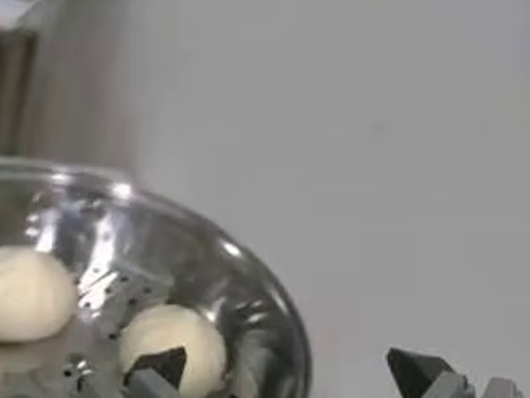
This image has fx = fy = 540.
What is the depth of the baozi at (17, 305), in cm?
38.2
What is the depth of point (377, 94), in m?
0.537
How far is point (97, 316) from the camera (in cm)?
41.7
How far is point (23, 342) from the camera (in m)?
0.375
